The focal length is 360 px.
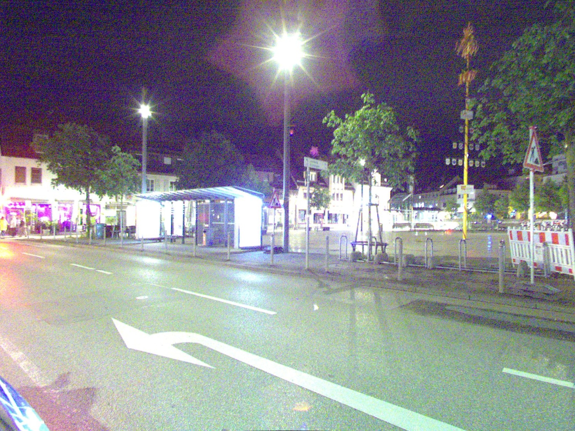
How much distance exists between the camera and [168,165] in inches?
1653

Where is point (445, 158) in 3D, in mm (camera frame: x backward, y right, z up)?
(-22674, 10054, 3503)

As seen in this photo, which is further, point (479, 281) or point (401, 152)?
point (401, 152)

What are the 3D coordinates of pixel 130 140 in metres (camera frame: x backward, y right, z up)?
(-42.03, -18.27, 8.53)

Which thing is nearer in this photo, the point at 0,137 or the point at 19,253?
the point at 19,253

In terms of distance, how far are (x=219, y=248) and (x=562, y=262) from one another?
42.8 ft

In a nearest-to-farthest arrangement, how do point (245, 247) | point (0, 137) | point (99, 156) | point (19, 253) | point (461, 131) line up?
point (245, 247)
point (19, 253)
point (461, 131)
point (99, 156)
point (0, 137)

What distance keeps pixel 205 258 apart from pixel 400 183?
750 cm

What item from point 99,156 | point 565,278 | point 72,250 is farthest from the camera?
point 99,156

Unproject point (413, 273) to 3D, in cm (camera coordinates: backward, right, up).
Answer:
(-887, 313, -141)

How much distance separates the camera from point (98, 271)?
9871 mm

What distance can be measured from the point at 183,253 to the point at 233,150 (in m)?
19.7

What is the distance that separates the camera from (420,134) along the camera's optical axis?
1171 cm

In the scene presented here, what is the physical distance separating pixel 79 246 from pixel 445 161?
21898mm

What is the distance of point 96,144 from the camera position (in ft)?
89.8

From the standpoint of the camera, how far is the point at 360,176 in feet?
42.3

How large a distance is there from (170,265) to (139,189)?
1397 centimetres

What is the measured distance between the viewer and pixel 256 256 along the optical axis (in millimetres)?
13203

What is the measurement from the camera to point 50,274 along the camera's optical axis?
9.38 meters

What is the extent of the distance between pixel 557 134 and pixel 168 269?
34.2 ft

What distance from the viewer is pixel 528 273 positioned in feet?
26.6

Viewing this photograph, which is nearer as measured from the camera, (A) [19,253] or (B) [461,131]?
(A) [19,253]

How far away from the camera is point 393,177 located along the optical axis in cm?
1280
